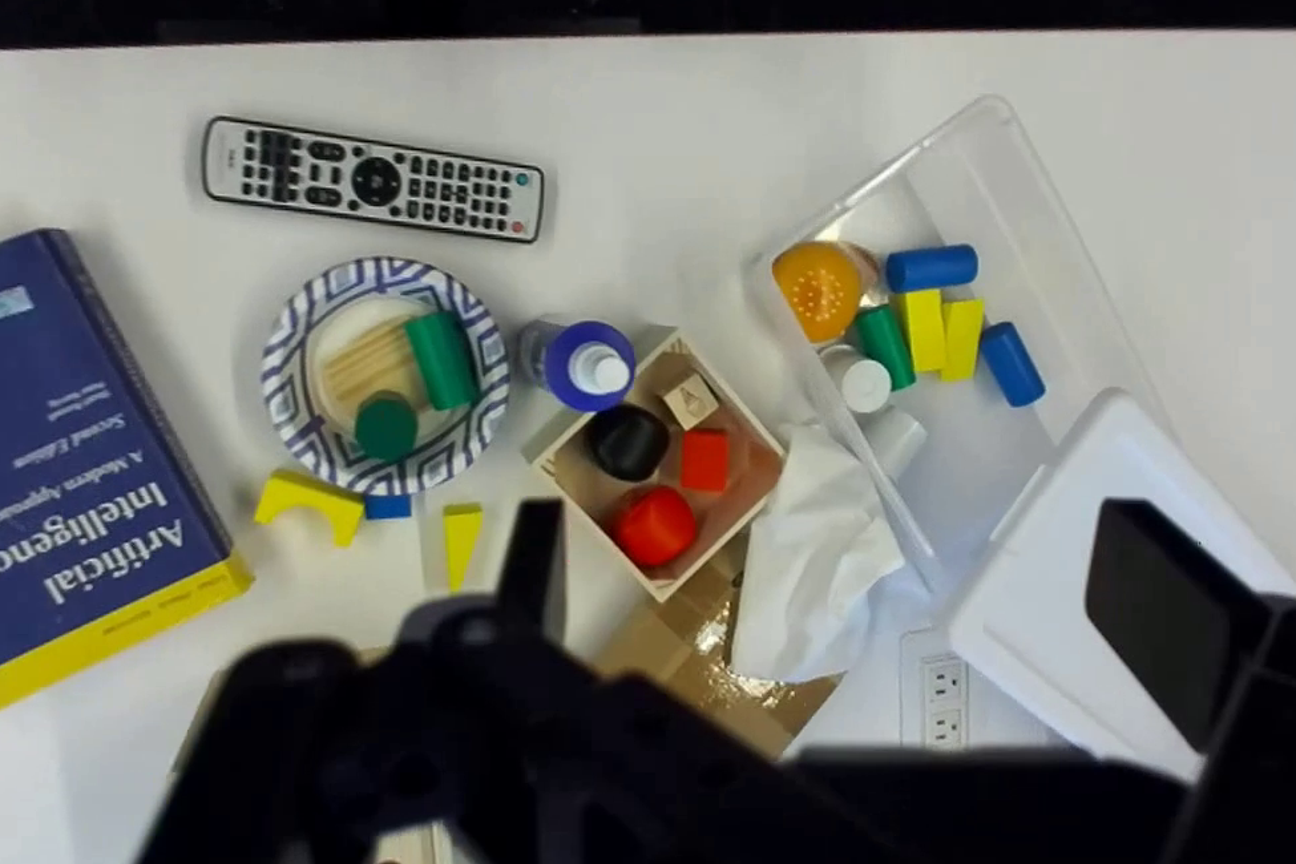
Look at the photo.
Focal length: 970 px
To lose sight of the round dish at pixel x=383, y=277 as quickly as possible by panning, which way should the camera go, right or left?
right

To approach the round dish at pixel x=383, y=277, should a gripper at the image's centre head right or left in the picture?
left

